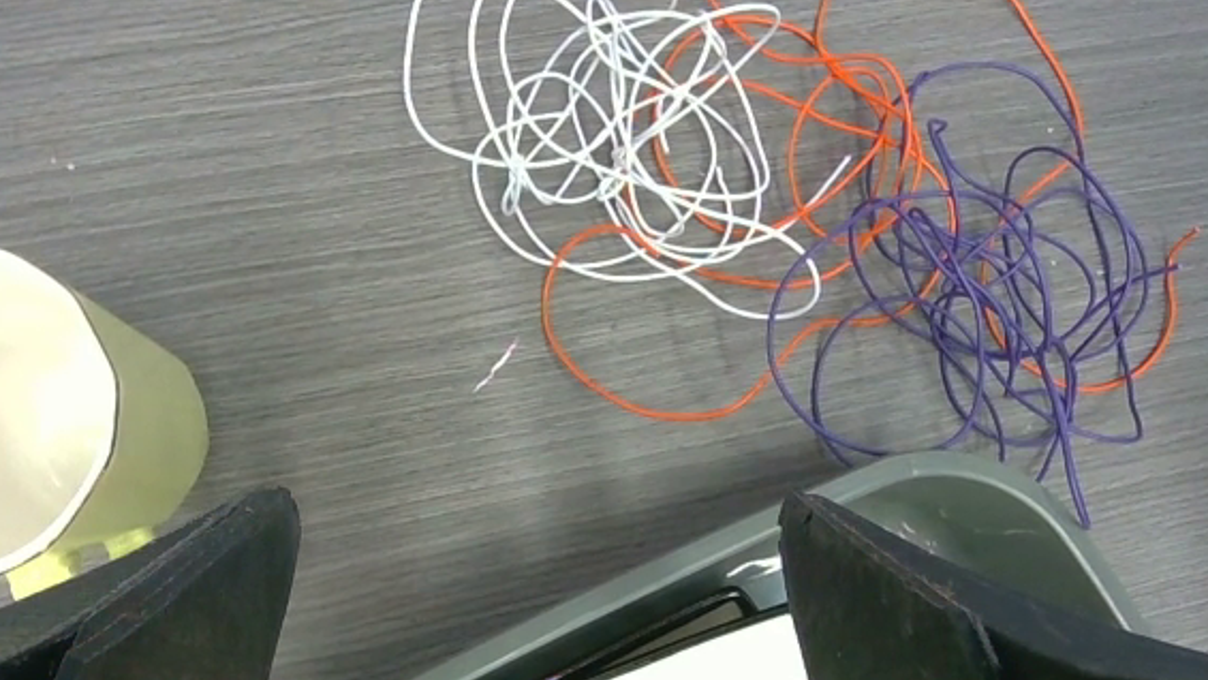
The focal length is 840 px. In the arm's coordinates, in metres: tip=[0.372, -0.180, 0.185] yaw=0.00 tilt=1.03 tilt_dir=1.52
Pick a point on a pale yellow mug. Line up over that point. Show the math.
Pale yellow mug: at (37, 435)
Going straight down, the gripper lands at: (498, 523)
Offset right in the picture ~ -0.161 m
Offset up in the picture ~ 0.029 m
Picture right, in the arm's axes = (cos(yaw), sin(yaw)) = (cos(0.00), sin(0.00)) = (1.000, 0.000)
Picture up, in the arm's axes = (-sin(yaw), cos(yaw)) = (0.000, 1.000)
Move = offset right * picture right + offset up * picture up = -0.161 * (1.000, 0.000) + 0.029 * (0.000, 1.000) = (-0.161, 0.029) m
Target = tip + move = (0.372, -0.180) + (-0.161, 0.029) = (0.211, -0.151) m
Distance to move = sqrt((-0.161)**2 + 0.029**2) = 0.164 m
Lined up before moving (within 0.02 m)? 0.164 >= 0.02, so no
